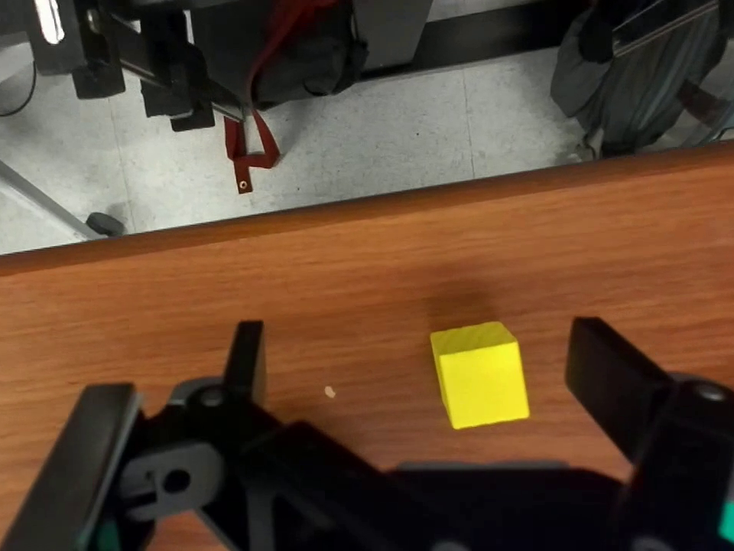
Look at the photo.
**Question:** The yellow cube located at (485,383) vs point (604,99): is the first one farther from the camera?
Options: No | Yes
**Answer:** No

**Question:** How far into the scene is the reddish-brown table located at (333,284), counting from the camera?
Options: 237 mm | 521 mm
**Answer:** 237 mm

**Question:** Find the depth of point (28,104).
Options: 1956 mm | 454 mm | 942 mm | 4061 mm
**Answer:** 942 mm

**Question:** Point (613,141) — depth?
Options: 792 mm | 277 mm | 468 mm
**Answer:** 792 mm

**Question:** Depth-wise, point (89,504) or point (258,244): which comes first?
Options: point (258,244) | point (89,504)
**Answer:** point (89,504)

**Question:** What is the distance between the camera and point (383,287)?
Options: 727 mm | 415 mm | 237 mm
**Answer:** 237 mm

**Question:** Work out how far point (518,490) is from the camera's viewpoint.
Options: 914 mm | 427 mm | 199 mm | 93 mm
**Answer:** 93 mm

